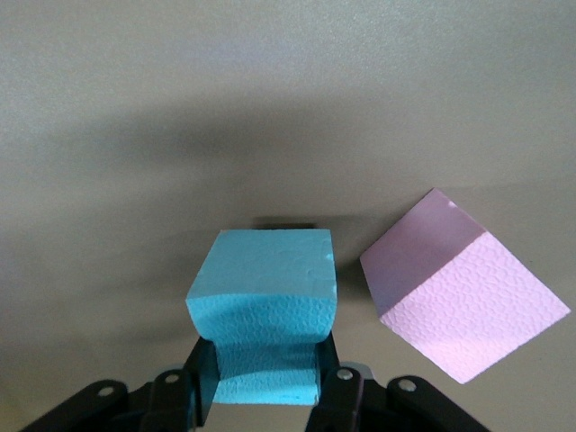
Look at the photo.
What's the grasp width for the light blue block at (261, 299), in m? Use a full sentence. The light blue block at (261, 299) is approximately 0.054 m in width.
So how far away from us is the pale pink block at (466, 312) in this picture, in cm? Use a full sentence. In camera coordinates, the pale pink block at (466, 312) has a depth of 14.9 cm.
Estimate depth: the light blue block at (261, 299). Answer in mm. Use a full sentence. Looking through the camera, the light blue block at (261, 299) is about 128 mm away.
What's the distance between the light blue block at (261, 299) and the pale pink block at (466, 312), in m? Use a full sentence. Measured point to point, the light blue block at (261, 299) and the pale pink block at (466, 312) are 0.090 m apart.
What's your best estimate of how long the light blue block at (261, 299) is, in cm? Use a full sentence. The longest visible dimension of the light blue block at (261, 299) is 7.7 cm.
